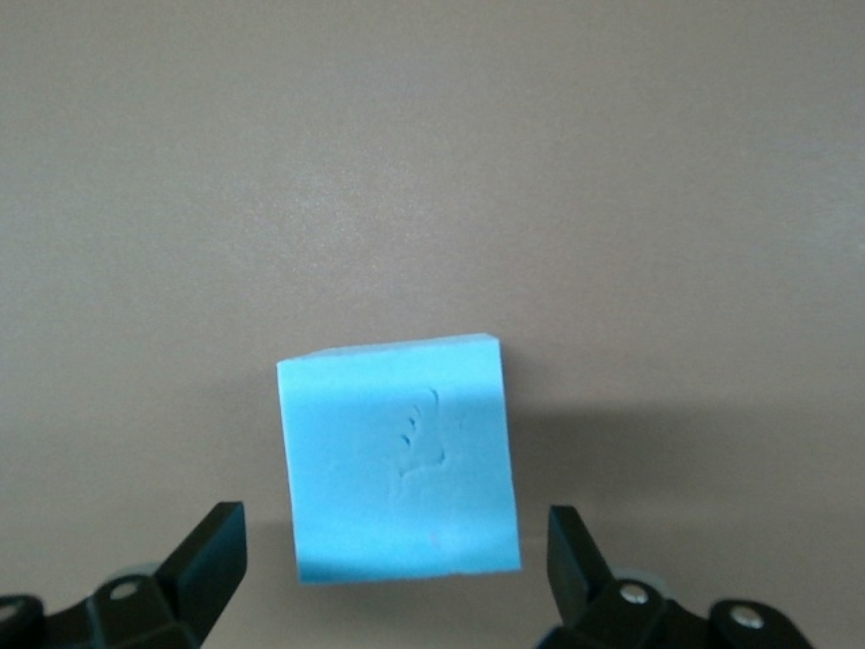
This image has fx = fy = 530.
### Teleop here, how wide is the blue block located at x=400, y=483 so I can set the jaws? Answer in mm.
I'd estimate 58 millimetres.

